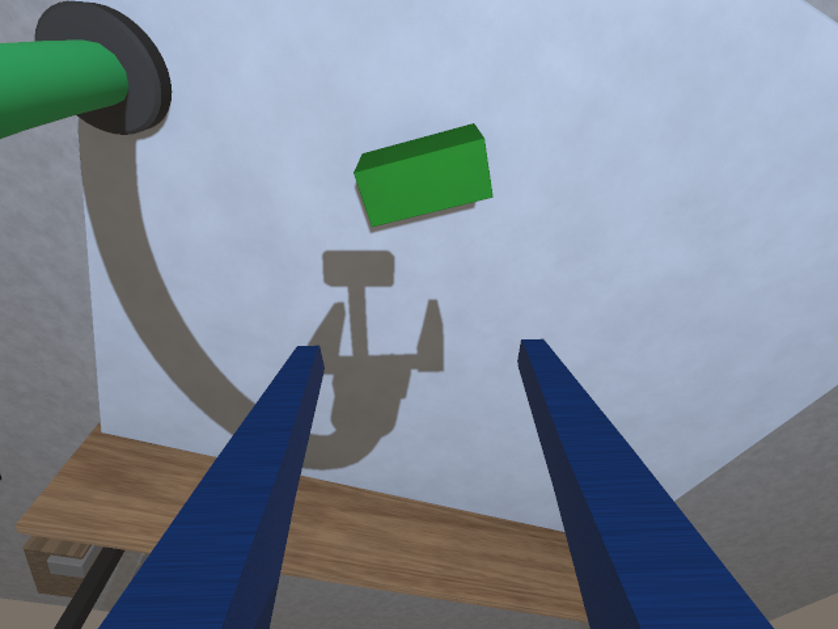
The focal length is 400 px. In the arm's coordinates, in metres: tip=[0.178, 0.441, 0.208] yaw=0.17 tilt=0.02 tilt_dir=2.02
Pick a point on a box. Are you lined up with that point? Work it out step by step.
Box: at (424, 174)
Going straight down, the gripper lands at: (417, 195)
Offset right in the image ≈ 0.006 m
Offset up in the image ≈ 0.016 m
Image right, in the arm's axes = (cos(yaw), sin(yaw)) = (cos(0.17), sin(0.17)) = (0.986, 0.169)
Image up, in the arm's axes = (-sin(yaw), cos(yaw)) = (-0.169, 0.986)
Move = offset right × image right + offset up × image up = 0.006 × (0.986, 0.169) + 0.016 × (-0.169, 0.986) = (0.003, 0.017) m
Target = tip + move = (0.178, 0.441) + (0.003, 0.017) = (0.181, 0.458) m
Length of the move = √(0.003² + 0.017²) = 0.017 m
Lined up (within 0.02 m)? 0.017 < 0.02, so yes
